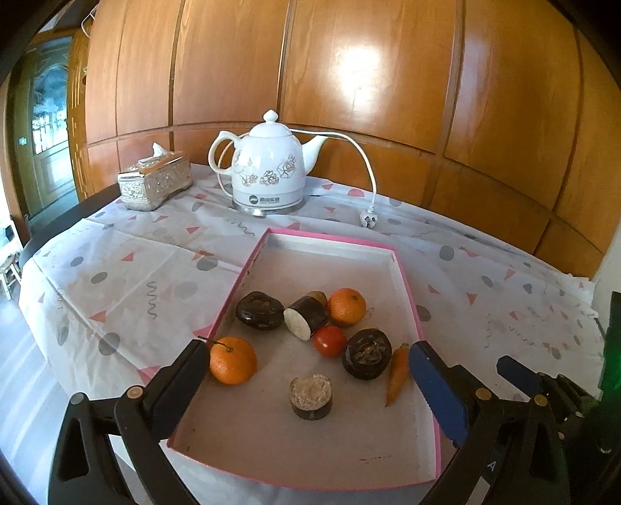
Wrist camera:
Which one is less deep in the scene, the spot at (375,343) or the spot at (237,147)? Format: JSON Answer: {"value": "spot at (375,343)"}
I'm wondering how far the spot at (509,251) is from the spot at (237,147). Give it in cm. Format: JSON Answer: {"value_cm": 69}
How much distance separates the camera from the spot at (421,261) in cm? Format: JSON Answer: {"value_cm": 36}
the depth at the spot at (509,251) in cm? Format: JSON Answer: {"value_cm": 45}
